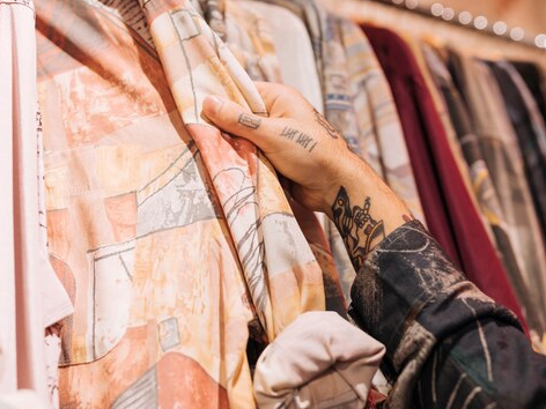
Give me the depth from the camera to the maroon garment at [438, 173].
1.60 metres.

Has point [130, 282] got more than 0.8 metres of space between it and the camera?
Yes.

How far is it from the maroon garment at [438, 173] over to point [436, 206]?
0.07 metres.

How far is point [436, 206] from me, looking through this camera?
1.56 metres.

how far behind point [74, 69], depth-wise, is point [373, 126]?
0.31 metres.

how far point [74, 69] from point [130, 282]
0.30 metres.

